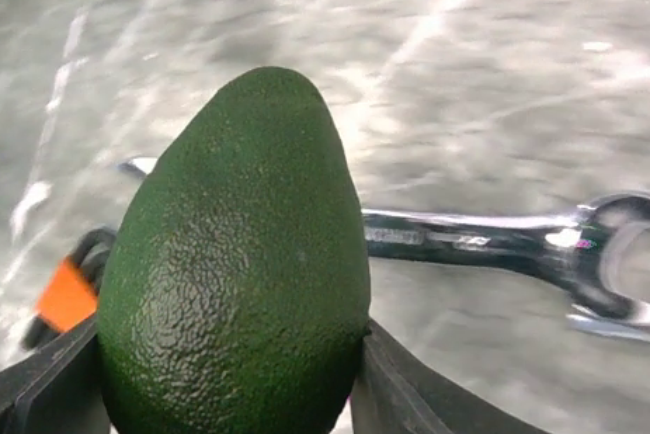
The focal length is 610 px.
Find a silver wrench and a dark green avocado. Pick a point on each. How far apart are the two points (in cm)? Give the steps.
Silver wrench: pixel (493, 235), depth: about 21.5 cm
Dark green avocado: pixel (233, 280), depth: about 11.2 cm
Difference in the image plane: about 8.8 cm
Depth difference = 21.5 - 11.2 = 10.3 cm
Total distance = sqrt(difference in the image plane^2 + depth difference^2) = sqrt(8.8^2 + 10.3^2) = 13.5 cm
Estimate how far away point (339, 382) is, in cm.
12.1
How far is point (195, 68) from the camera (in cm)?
25.9
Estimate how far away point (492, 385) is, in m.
0.217
